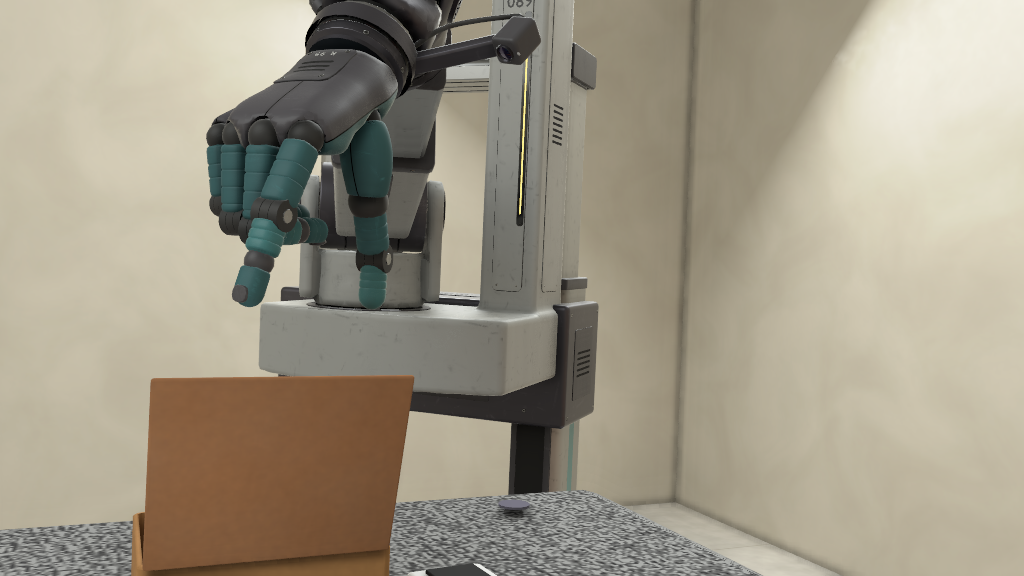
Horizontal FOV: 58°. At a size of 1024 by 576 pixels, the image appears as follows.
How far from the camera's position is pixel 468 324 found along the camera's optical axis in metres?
1.08

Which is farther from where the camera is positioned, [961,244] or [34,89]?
[34,89]

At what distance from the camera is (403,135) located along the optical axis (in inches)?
31.29

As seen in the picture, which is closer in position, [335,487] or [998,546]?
[335,487]

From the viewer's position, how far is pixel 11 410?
9.305ft

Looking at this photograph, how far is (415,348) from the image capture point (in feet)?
3.57

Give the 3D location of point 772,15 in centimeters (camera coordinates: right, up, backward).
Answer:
(93.7, 98.1, -331.7)

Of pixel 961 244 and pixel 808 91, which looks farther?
pixel 808 91

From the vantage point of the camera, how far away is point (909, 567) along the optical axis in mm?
2688

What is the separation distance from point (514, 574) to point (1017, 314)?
2180 mm

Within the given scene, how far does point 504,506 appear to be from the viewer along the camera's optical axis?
803 millimetres

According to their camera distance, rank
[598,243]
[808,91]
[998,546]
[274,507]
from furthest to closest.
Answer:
[598,243]
[808,91]
[998,546]
[274,507]

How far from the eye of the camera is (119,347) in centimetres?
295.1

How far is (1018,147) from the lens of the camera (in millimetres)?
2397

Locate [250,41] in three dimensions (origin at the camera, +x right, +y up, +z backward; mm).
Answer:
(-874, 824, -3080)

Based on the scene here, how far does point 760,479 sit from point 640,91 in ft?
5.13

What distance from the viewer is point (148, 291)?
298.0 cm

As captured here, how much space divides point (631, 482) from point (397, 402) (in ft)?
11.08

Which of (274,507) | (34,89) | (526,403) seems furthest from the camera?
(34,89)

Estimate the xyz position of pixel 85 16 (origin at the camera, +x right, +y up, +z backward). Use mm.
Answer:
(-1333, 849, -2882)

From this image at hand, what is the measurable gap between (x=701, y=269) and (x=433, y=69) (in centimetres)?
323.4

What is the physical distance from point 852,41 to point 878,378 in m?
1.07

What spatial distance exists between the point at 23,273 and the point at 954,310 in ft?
9.02
